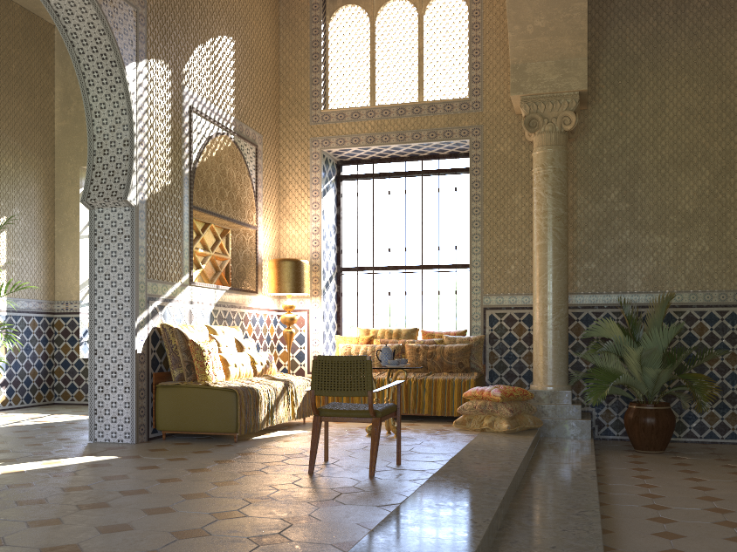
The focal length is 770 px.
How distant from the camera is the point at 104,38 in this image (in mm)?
9912

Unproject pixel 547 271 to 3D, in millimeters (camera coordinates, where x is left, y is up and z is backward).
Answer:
(-2918, 65, -12684)

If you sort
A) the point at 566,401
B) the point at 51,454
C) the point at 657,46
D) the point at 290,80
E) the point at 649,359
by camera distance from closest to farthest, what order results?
the point at 51,454 < the point at 649,359 < the point at 566,401 < the point at 657,46 < the point at 290,80

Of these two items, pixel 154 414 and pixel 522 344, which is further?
pixel 522 344

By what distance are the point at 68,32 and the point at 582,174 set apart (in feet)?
27.5

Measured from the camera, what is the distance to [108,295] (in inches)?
401

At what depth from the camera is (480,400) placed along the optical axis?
11500 millimetres

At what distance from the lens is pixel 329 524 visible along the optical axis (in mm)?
5549

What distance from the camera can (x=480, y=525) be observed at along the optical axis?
5553mm

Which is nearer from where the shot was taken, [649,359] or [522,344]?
[649,359]

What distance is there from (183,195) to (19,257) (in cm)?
575

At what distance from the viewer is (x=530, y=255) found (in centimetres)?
1369

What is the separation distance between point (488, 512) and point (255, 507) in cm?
187

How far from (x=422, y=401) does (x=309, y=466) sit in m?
5.11

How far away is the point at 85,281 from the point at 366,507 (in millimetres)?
11920

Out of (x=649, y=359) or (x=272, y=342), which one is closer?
(x=649, y=359)

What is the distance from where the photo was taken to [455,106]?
14.3m

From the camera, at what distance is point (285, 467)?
8.07 metres

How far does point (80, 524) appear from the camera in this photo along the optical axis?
5565 mm

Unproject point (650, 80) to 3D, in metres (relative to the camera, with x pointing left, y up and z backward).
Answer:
(-4.78, 3.29, -13.40)

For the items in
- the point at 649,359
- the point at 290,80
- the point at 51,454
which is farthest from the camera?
the point at 290,80

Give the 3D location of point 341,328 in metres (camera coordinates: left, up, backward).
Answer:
(0.54, -1.06, -15.57)

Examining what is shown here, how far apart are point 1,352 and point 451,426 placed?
8.82 m
